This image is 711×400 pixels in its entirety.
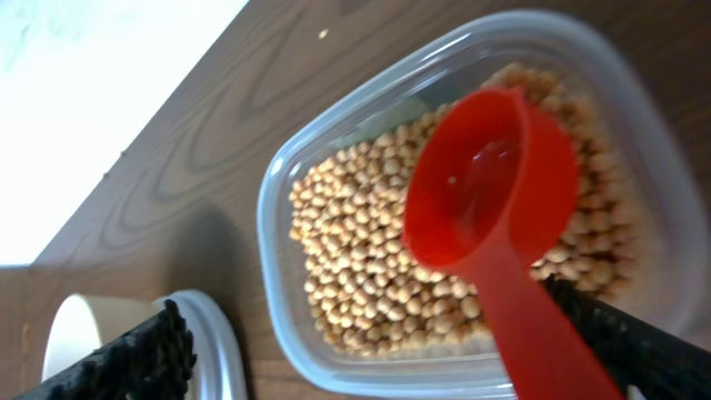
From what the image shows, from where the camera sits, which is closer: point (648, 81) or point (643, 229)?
point (643, 229)

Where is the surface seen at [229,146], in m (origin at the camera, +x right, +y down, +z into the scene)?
(-0.117, -0.050, 0.342)

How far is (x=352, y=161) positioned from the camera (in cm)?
17.3

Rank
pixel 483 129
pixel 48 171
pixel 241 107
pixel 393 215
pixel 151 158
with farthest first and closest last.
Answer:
pixel 48 171
pixel 151 158
pixel 241 107
pixel 393 215
pixel 483 129

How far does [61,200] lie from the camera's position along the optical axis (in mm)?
612

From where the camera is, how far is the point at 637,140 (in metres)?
0.095

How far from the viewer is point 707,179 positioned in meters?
0.133

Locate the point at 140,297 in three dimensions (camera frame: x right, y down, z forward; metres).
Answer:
(-0.262, 0.123, 0.444)

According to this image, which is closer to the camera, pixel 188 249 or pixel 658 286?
pixel 658 286

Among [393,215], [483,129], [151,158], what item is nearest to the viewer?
[483,129]

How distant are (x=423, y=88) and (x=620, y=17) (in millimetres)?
95

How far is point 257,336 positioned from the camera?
292mm

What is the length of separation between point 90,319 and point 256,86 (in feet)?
0.721

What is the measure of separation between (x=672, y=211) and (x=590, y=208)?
1.07 inches

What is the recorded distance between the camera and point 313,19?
0.920 feet

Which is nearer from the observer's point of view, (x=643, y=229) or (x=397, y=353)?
(x=643, y=229)

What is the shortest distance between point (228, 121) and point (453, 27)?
0.229m

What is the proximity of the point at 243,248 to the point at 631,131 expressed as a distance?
282mm

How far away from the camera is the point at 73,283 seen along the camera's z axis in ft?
2.047

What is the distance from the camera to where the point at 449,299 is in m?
0.146

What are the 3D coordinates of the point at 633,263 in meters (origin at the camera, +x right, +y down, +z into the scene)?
(0.079, 0.018, 0.100)

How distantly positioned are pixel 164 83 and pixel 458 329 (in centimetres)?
41.9

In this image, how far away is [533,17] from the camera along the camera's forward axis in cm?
10.9
